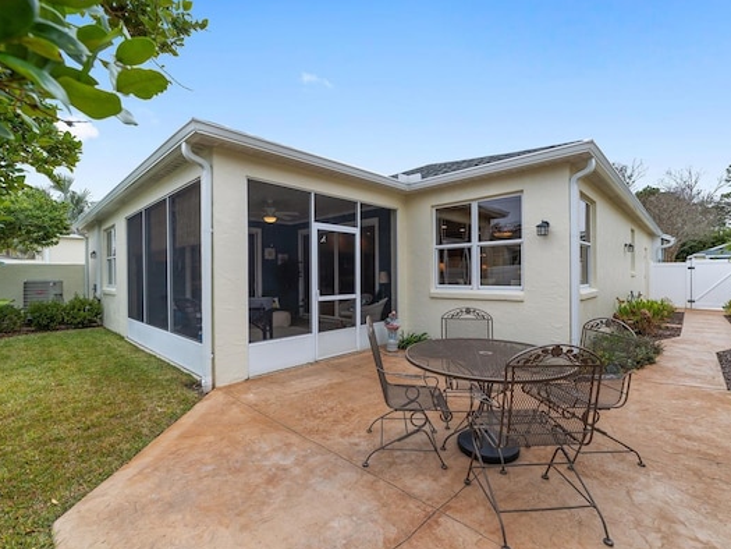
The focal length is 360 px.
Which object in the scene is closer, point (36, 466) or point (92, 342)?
point (36, 466)

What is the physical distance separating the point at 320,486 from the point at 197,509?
0.79m

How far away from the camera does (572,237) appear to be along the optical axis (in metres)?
5.09

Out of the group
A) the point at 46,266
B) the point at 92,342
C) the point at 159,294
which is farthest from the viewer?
the point at 46,266

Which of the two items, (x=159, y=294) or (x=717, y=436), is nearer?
(x=717, y=436)

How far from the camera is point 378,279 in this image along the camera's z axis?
21.6ft

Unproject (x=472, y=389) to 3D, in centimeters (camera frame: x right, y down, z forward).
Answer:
(89, 95, 296)

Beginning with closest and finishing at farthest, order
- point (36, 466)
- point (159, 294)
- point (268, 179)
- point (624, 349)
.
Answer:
point (36, 466), point (624, 349), point (268, 179), point (159, 294)

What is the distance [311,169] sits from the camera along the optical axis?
17.7 ft

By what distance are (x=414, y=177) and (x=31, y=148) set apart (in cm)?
629

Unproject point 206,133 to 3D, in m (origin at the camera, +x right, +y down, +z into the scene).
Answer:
(-1.80, -1.61, 4.11)

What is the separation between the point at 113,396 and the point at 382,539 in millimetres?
3881

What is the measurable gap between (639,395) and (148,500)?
5.07 m

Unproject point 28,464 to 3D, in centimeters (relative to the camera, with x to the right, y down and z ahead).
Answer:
(-265, 149, 289)

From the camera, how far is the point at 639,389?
4421 mm

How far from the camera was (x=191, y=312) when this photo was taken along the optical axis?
505cm

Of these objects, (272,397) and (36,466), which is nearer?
(36,466)

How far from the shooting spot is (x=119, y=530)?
2.16 m

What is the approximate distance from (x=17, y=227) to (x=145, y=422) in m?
10.4

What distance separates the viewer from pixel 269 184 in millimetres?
5105

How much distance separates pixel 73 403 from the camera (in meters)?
4.14

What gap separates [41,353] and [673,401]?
31.9 ft

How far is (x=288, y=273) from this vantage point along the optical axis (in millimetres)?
5567
